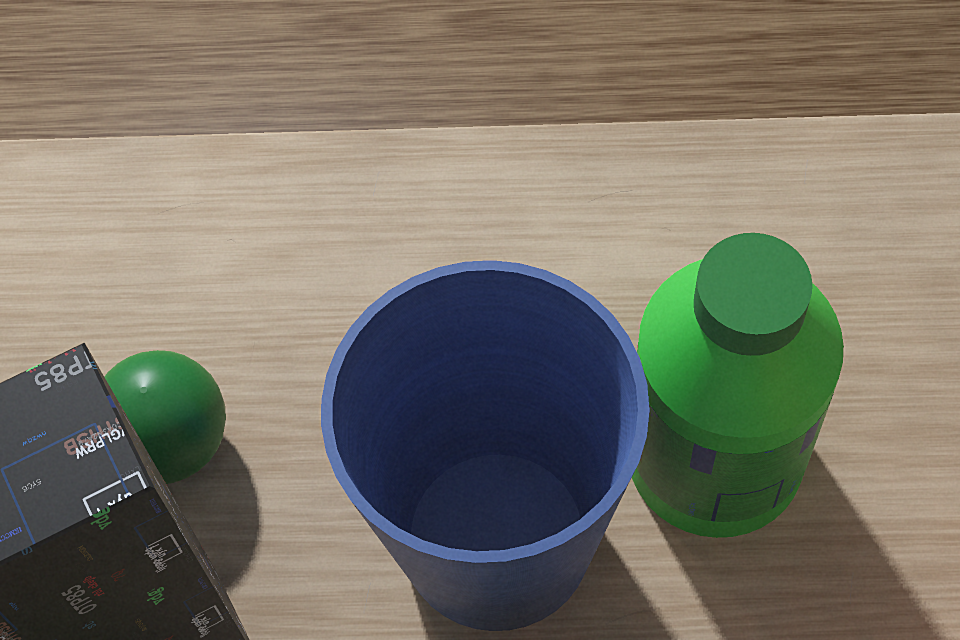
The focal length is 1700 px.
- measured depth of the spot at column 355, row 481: 453 mm
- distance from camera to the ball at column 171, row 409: 522 mm
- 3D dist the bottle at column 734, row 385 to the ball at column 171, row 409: 176 mm
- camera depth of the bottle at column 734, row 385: 456 mm
